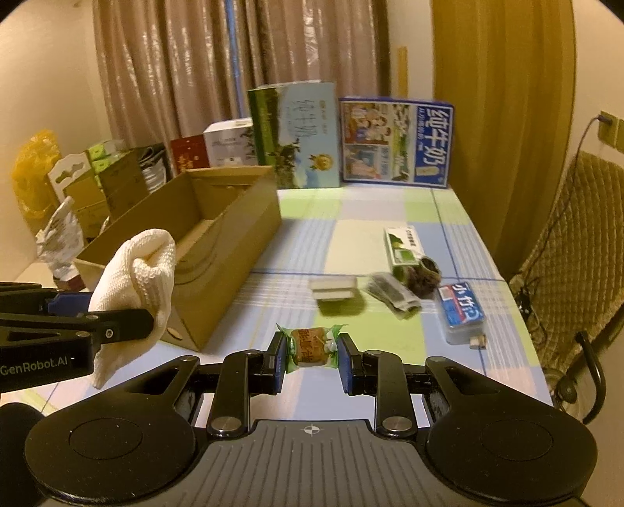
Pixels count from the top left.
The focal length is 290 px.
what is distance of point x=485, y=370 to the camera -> About 30.0 centimeters.
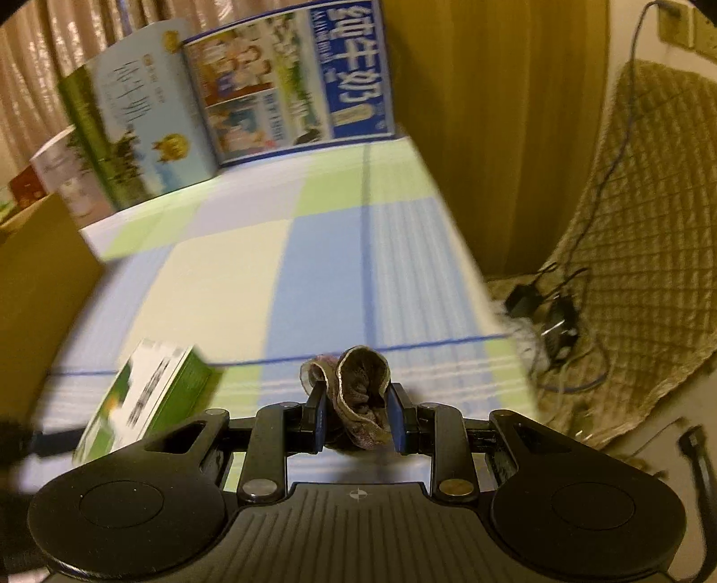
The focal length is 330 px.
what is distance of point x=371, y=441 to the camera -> About 12.4 centimeters.
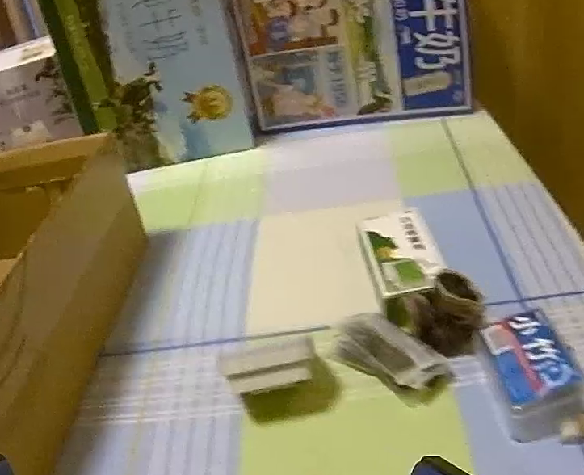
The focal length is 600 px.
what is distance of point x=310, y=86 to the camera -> About 74.5 centimeters.
